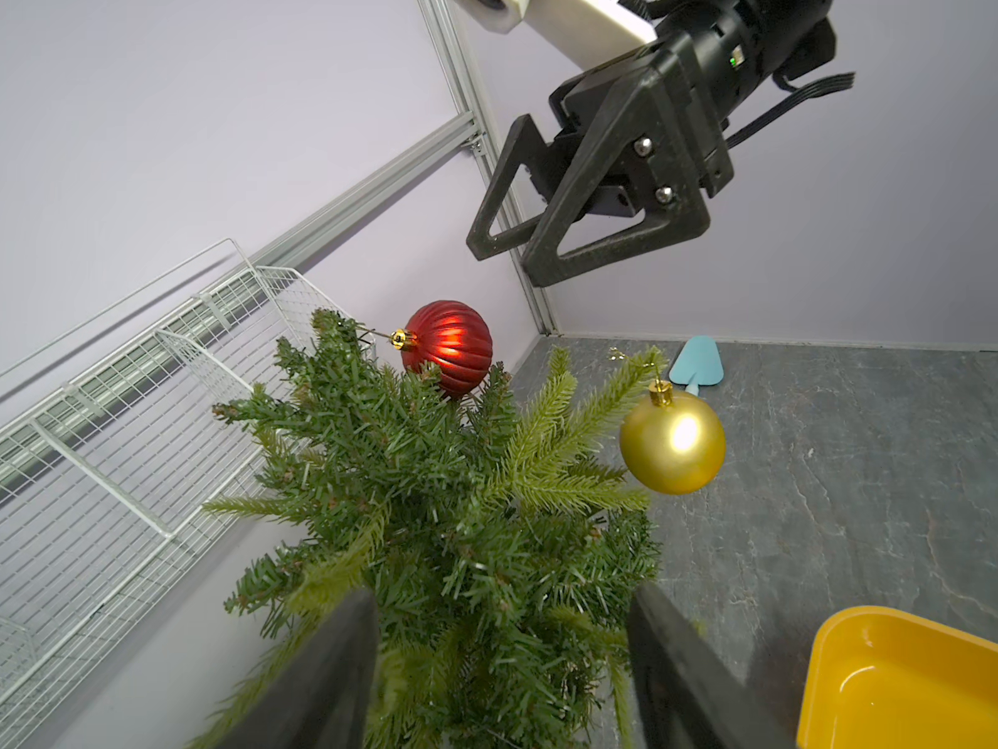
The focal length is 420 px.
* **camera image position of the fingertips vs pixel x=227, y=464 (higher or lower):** lower
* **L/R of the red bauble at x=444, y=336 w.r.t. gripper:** left
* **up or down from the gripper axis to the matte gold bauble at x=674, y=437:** down
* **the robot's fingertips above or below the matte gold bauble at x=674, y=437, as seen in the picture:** below
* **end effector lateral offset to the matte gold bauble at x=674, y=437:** right by 3.9 inches
